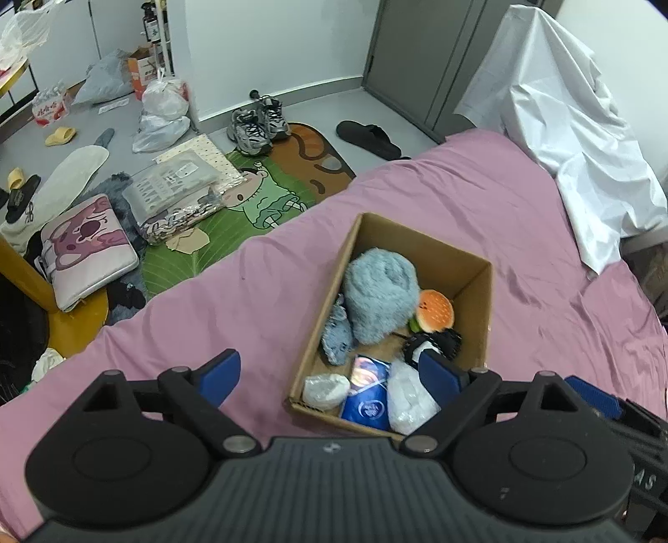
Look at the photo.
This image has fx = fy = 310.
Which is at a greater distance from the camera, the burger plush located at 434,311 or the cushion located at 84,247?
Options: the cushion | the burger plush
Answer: the cushion
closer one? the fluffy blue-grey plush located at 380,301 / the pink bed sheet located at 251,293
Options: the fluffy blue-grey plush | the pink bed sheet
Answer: the fluffy blue-grey plush
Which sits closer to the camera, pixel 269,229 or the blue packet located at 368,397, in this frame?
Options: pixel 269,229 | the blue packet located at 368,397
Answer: the blue packet located at 368,397
